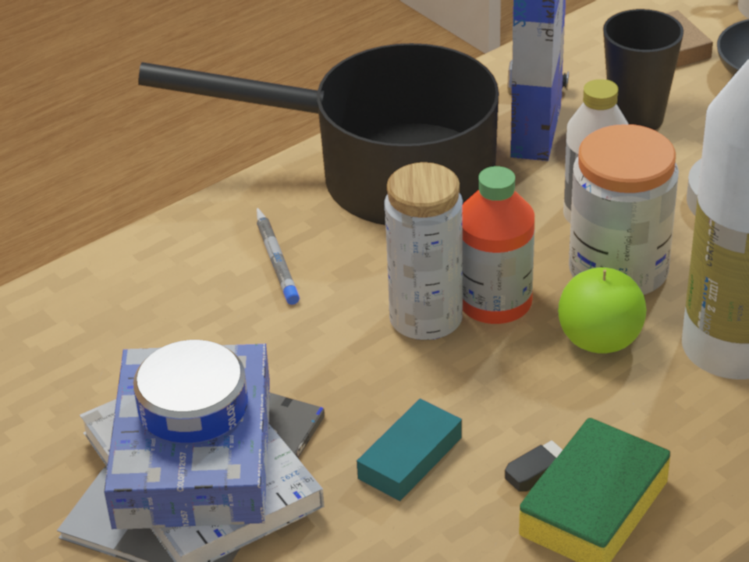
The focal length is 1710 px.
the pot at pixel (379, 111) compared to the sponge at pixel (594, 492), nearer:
sponge
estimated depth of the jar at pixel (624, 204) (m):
1.4
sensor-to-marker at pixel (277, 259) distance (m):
1.5
